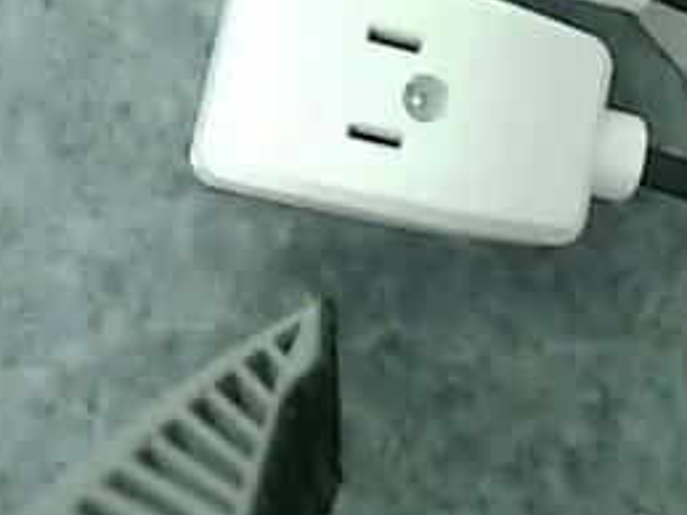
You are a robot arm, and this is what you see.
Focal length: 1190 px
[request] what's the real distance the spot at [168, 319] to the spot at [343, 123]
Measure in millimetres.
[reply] 35mm.
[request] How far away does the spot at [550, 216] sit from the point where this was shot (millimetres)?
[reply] 148mm.
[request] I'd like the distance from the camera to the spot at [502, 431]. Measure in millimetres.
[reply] 164mm.
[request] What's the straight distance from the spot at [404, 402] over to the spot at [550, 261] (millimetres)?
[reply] 28mm.
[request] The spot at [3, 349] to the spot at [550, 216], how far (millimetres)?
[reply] 69mm.
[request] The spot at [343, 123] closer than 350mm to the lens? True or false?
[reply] True.
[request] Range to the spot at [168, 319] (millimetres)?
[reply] 157mm.
